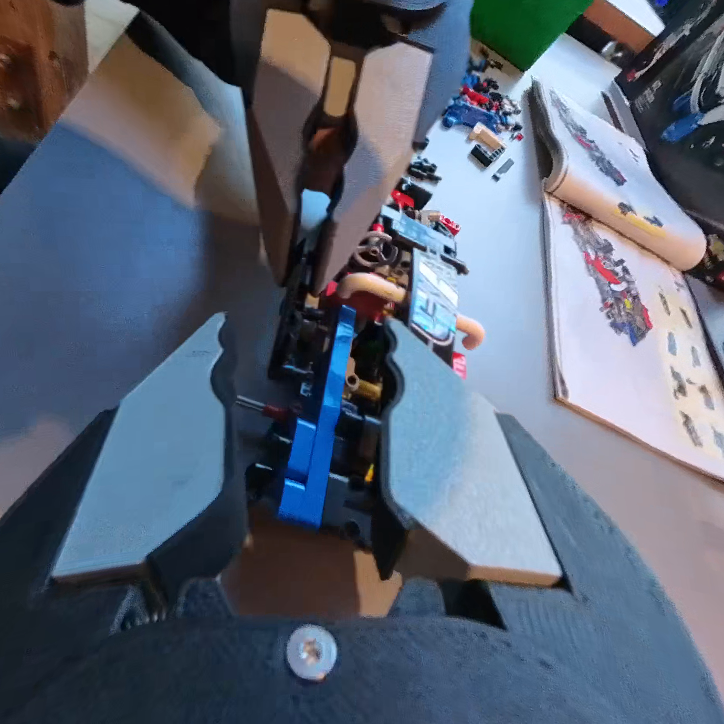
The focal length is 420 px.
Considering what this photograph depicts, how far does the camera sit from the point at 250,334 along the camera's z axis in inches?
8.74

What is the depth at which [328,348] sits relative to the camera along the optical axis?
0.185m

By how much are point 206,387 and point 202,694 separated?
0.205ft

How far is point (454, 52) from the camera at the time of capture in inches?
6.65

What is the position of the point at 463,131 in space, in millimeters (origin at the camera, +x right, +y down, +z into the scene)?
(98, -233, 447)

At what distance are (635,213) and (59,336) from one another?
0.530 m

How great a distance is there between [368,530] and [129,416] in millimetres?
100

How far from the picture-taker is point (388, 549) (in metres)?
0.076

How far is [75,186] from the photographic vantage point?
20.9 cm

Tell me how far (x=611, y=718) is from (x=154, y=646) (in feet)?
0.167

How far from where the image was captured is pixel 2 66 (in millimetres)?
848

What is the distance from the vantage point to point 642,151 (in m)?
0.649

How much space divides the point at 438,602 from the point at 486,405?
0.049 metres

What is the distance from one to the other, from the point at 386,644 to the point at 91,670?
0.034m

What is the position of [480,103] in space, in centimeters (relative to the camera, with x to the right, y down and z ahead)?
(12.2, -28.0, 47.9)

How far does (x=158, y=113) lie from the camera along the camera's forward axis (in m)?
0.260

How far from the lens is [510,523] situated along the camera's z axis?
2.89 inches

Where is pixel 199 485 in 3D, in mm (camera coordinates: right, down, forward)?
(-29, 22, 72)
